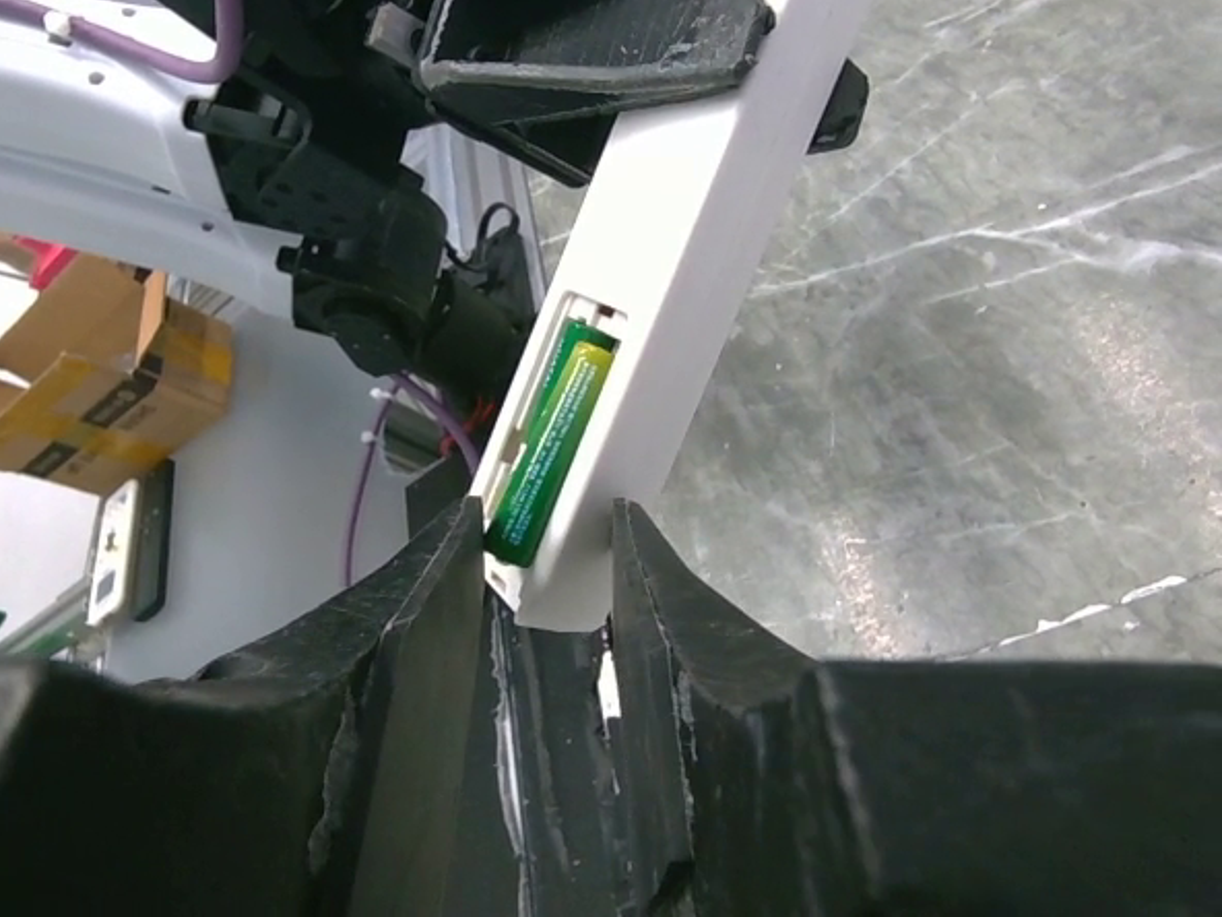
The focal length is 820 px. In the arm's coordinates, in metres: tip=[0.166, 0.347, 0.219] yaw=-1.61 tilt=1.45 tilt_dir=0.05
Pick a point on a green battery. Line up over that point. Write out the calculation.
Green battery: pixel (572, 389)
Going straight down, the gripper lands at: (547, 517)
Gap right in the image: about 0.010 m
Gap up in the image: about 0.020 m
Image right, in the arm's axes = (cos(yaw), sin(yaw)) = (cos(-1.61), sin(-1.61)) = (-0.039, -0.999)
Image up, in the arm's axes = (-sin(yaw), cos(yaw)) = (0.999, -0.039)
Move = gap right * image right + gap up * image up = 0.010 * (-0.039, -0.999) + 0.020 * (0.999, -0.039) = (0.020, -0.011) m
New position = tip + move = (0.166, 0.347) + (0.020, -0.011) = (0.186, 0.336) m
Distance to move = sqrt(0.020^2 + (-0.011)^2) = 0.023 m
Lined up to begin with (within 0.02 m)? 0.023 >= 0.02, so no
